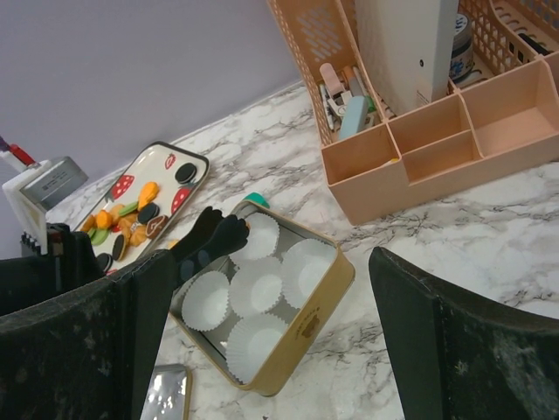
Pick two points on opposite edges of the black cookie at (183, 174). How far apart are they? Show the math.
Actual size ≈ 4.6 cm
Opposite edges: (177, 181), (194, 164)
Size in the image = √((194 - 177)² + (181 - 164)²) = 24 px
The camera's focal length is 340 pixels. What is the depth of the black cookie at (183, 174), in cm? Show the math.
Depth = focal length · actual size / size in the image = 340 · 4.6 / 24 = 65.2 cm
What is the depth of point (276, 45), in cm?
63.3
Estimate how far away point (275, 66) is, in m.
0.67
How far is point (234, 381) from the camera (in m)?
0.34
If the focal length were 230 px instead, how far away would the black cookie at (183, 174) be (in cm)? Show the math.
Depth = focal length · actual size / size in the image = 230 · 4.6 / 24 = 44.1 cm
